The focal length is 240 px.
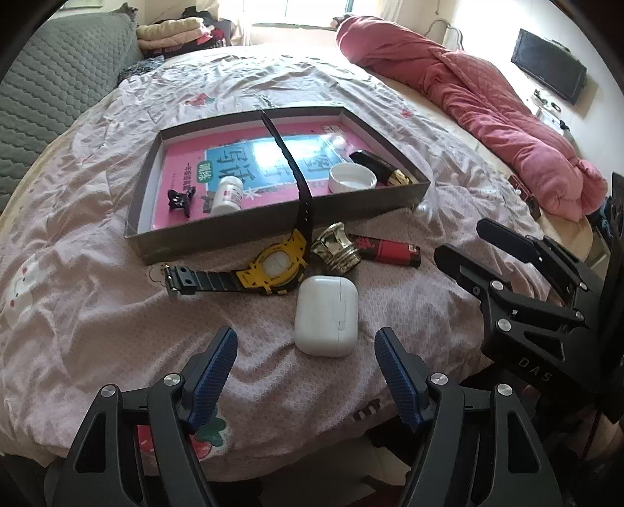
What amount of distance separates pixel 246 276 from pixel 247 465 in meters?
0.15

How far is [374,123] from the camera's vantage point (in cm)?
39.8

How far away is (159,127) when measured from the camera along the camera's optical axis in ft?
1.07

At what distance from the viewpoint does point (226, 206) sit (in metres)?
0.18

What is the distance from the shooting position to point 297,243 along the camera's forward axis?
0.626 feet

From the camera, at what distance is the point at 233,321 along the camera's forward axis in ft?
0.55

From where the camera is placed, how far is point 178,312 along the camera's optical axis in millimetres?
157

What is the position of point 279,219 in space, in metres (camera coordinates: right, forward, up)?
(-0.024, 0.199, 0.040)

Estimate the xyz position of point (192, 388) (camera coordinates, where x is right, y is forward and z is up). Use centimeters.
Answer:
(-4.1, 7.0, -4.2)

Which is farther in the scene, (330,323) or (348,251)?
(348,251)

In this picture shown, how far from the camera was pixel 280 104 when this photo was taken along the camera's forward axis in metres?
0.41

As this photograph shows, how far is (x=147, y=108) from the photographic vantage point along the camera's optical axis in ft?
1.25

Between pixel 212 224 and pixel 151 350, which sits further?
pixel 212 224

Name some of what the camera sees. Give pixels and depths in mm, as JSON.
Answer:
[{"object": "yellow-black watch", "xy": [273, 269], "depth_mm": 191}, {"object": "black hair clip", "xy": [180, 199], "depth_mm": 202}, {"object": "white round lid", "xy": [352, 178], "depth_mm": 246}, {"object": "gold knob", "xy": [335, 252], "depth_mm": 187}, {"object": "red-black lighter", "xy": [386, 250], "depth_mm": 218}, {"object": "white pill bottle", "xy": [228, 195], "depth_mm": 190}]

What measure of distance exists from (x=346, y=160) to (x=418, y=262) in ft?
0.53

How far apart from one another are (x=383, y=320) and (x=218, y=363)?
5.01 inches

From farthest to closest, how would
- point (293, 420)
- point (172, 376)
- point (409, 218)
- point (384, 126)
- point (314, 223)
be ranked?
point (384, 126) → point (409, 218) → point (314, 223) → point (293, 420) → point (172, 376)

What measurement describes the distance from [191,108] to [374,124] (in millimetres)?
377
